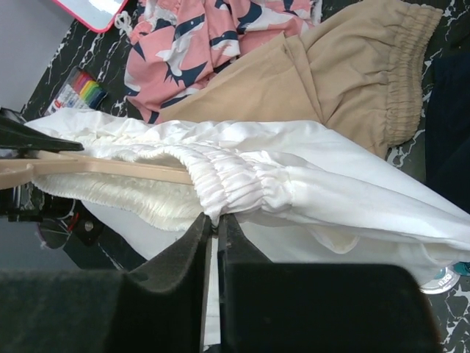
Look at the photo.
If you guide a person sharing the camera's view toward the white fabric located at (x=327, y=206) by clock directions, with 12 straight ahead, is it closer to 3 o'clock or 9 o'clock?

3 o'clock

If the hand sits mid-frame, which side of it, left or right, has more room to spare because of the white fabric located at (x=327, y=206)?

left

